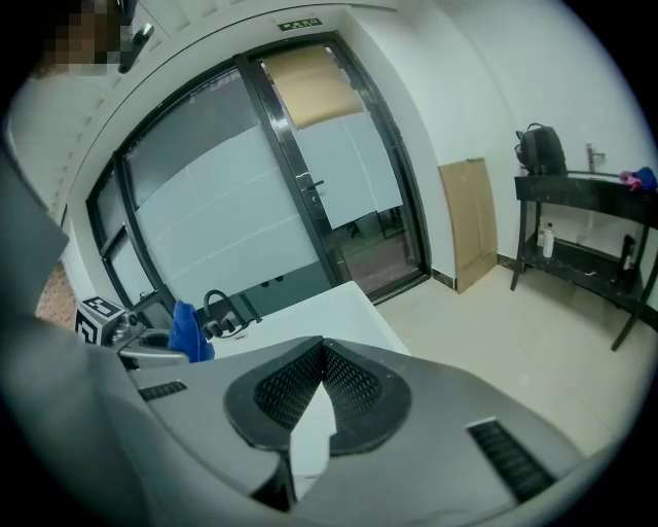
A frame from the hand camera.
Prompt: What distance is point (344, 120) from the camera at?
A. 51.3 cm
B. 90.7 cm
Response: B

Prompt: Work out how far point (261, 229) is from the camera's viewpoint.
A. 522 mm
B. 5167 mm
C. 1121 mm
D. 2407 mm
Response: C

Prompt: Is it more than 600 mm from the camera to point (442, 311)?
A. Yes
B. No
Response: A

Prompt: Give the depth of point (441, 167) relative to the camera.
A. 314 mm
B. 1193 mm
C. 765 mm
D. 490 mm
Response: C

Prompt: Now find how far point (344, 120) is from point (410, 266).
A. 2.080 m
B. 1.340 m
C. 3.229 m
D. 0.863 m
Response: B

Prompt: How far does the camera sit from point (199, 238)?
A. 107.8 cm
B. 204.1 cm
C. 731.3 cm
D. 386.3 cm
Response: A

